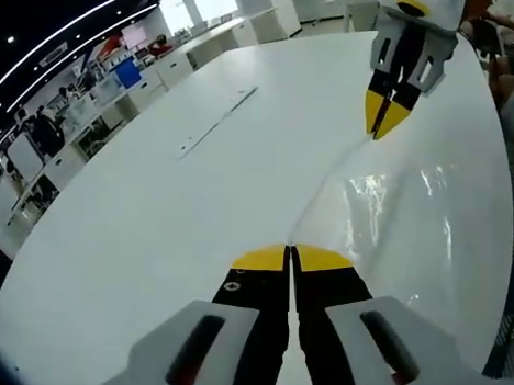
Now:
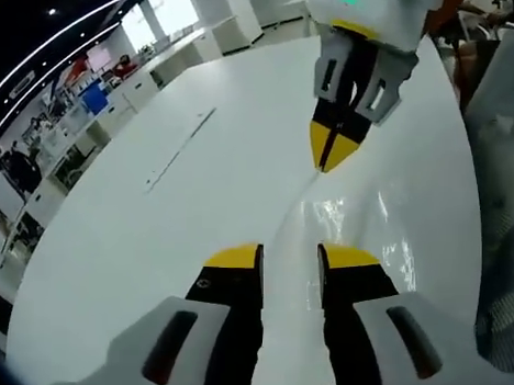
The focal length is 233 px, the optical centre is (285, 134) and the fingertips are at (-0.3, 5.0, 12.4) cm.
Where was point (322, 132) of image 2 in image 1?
[376, 99]
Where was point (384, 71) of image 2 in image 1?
[432, 49]
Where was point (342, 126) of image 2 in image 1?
[394, 95]
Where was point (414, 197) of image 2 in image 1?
[452, 181]
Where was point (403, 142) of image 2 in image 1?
[442, 130]
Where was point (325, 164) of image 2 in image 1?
[378, 129]
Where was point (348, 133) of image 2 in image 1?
[400, 101]
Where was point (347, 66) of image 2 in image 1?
[400, 44]
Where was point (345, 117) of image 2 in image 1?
[397, 88]
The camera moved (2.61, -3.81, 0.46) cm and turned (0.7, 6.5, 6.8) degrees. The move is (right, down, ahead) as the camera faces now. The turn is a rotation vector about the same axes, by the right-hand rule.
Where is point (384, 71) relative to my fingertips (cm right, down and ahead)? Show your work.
Same point in image 1: (432, 49)
Lens distortion: too large to triangulate
Estimated depth: about 16.3 cm
Right of the camera: about 7.7 cm
Down from the camera: about -4.8 cm
Offset = (right, down, depth) - fingertips = (7.7, -4.8, 16.3) - (-0.3, 5.0, 12.4) = (8.0, -9.8, 3.9) cm
Between the fingers? no
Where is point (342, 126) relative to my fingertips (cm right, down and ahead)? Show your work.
Same point in image 1: (394, 95)
Lens distortion: too large to triangulate
Estimated depth: about 20.1 cm
Right of the camera = (x - centre x) * depth / focal length = (342 - 285) * 20.1 / 233 = 4.9 cm
Down from the camera = (y - centre y) * depth / focal length = (126 - 134) * 20.1 / 233 = -0.7 cm
Offset = (right, down, depth) - fingertips = (4.9, -0.7, 20.1) - (-0.3, 5.0, 12.4) = (5.2, -5.7, 7.7) cm
Between the fingers? no
